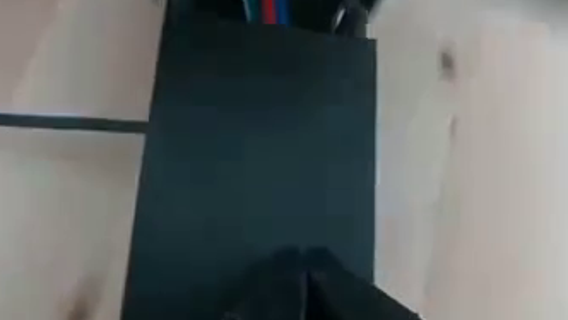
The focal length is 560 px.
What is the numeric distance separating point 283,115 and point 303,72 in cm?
1.1

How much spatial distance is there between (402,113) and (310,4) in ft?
0.18

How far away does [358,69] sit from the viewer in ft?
0.40

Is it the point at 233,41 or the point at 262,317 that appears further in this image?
the point at 233,41

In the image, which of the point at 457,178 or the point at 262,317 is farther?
the point at 457,178

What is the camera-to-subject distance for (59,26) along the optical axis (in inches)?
6.33

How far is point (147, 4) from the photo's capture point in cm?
16.9

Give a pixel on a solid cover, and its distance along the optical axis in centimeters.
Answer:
(254, 168), 11.1 centimeters

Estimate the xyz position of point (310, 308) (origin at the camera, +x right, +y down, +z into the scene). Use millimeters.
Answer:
(4, 23, 84)

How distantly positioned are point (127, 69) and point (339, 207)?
8.4 centimetres

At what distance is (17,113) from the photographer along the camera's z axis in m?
0.15

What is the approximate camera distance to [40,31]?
0.522 ft

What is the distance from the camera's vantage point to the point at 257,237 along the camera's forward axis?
0.354ft

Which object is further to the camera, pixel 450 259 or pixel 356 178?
pixel 450 259

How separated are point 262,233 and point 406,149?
0.259 feet

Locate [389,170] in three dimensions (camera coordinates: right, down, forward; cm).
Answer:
(3.1, 0.3, 17.0)

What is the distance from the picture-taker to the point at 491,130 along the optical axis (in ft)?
0.59

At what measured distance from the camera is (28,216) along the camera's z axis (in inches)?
5.65
